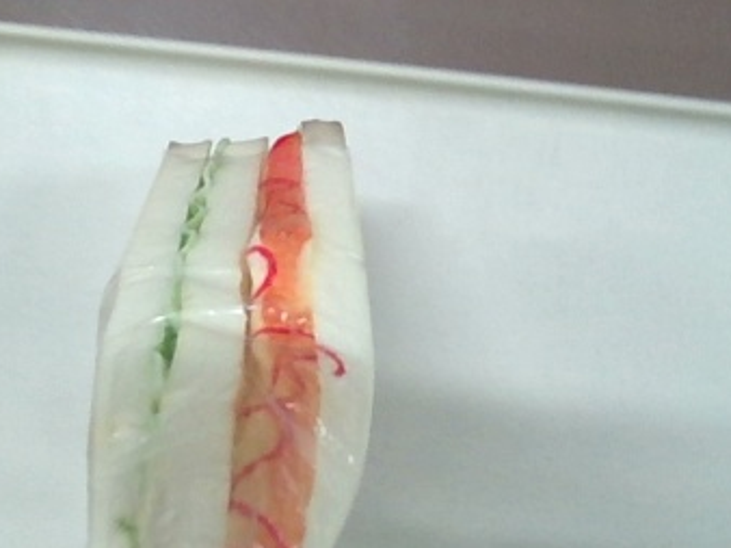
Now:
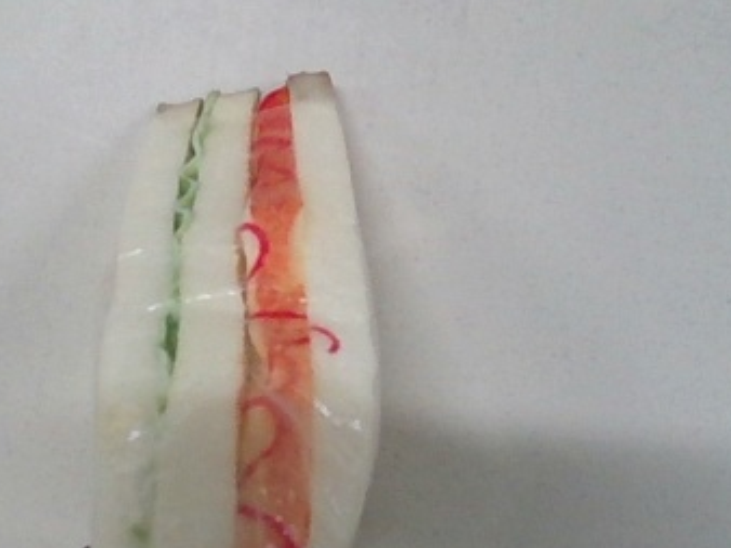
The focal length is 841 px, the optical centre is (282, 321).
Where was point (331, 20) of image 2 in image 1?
[451, 157]
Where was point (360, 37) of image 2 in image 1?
[471, 170]
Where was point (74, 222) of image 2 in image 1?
hidden
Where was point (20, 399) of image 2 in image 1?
hidden
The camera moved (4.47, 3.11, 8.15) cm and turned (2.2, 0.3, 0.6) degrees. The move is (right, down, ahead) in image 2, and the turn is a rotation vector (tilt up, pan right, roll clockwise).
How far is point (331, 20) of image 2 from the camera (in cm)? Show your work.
In image 1: (451, 157)
Lens distortion: small
Corrected for the turn = (451, 157) rotated by (-2.2, -0.3, -0.6) degrees = (444, 189)
Disparity in y = 189 - 20 = 169 px
Pixels from centre = 189 - 321 = -132 px
Depth = (focal length * move down - pixels from centre * move ahead) / disparity = (841 * 3.11 - (-132) * 8.15) / 169 = (2615.51 - (-1075.8)) / 169 = 3691.31 / 169 = 21.8 cm
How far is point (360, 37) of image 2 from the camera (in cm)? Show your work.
In image 1: (471, 170)
Lens distortion: small
Corrected for the turn = (471, 170) rotated by (-2.2, -0.3, -0.6) degrees = (464, 201)
Disparity in y = 201 - 37 = 164 px
Pixels from centre = 201 - 321 = -120 px
Depth = (focal length * move down - pixels from centre * move ahead) / disparity = (841 * 3.11 - (-120) * 8.15) / 164 = (2615.51 - (-978)) / 164 = 3593.51 / 164 = 21.9 cm
